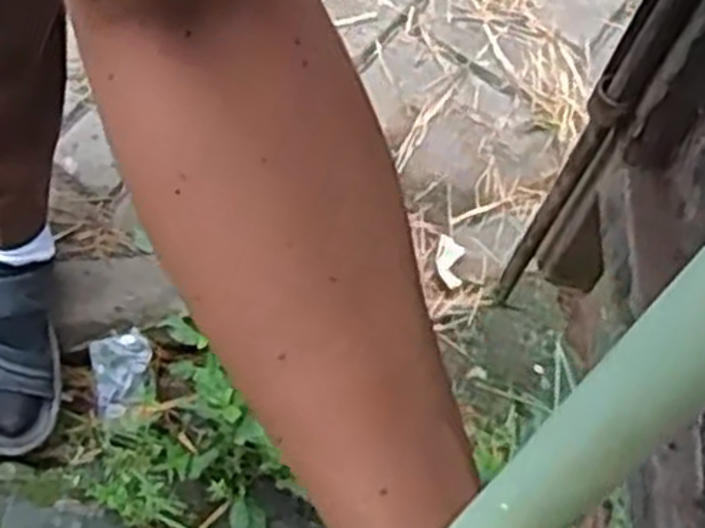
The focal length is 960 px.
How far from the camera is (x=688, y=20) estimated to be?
415 millimetres

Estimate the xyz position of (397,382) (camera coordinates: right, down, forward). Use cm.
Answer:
(1.3, 3.5, 28.7)

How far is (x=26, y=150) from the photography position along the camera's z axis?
84.1 centimetres

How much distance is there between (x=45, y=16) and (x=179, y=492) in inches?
17.37

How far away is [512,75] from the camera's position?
3.865 feet

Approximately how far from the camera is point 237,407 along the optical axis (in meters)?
0.867

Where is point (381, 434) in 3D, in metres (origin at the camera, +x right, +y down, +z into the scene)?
(0.008, 0.049, 0.282)

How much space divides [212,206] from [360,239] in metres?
0.046

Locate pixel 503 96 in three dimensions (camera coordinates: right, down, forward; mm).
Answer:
(182, -205, 1165)

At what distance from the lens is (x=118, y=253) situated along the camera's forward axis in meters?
1.004

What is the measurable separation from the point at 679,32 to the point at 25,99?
573mm

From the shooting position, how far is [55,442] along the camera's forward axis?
925mm

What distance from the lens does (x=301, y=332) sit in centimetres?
27.5

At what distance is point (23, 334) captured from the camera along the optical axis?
2.993 feet

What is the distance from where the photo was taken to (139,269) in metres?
0.995
